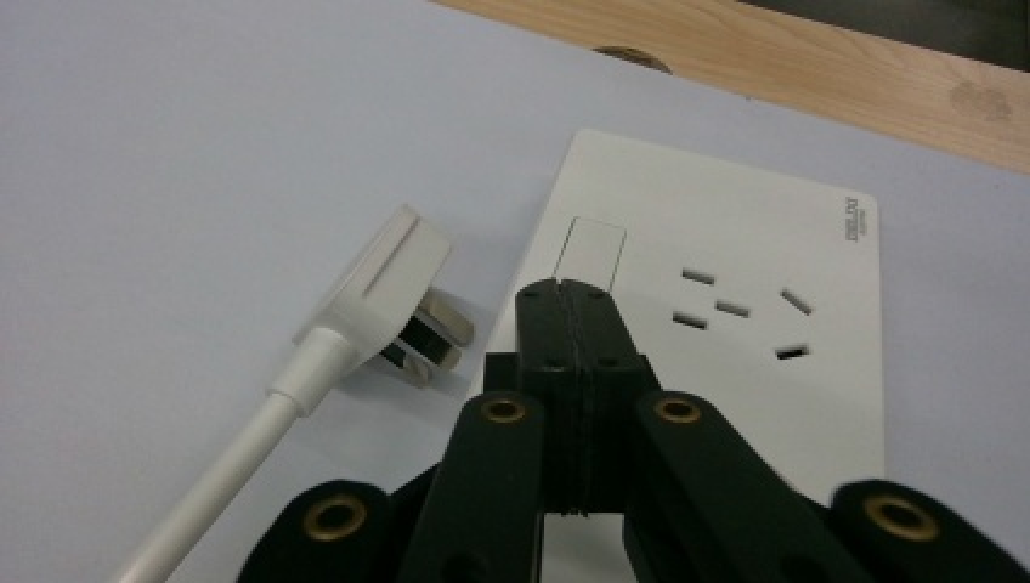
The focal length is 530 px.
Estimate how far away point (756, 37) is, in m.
0.25
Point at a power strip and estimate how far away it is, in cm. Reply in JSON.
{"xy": [717, 202], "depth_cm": 14.0}
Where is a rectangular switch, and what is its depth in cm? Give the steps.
Position in the image: (596, 251)
Edge pixels: (561, 246), (618, 260)
Span in pixels = √((618 - 561)² + (260 - 246)²) = 59 px
Physical span ≈ 1.4 cm
Distance = focal length × physical span / span in pixels = 530 × 1.4 / 59 = 12.6 cm
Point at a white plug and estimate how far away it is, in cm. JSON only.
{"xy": [380, 290], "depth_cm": 11.3}
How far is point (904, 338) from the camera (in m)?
0.15
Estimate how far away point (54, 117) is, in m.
0.19
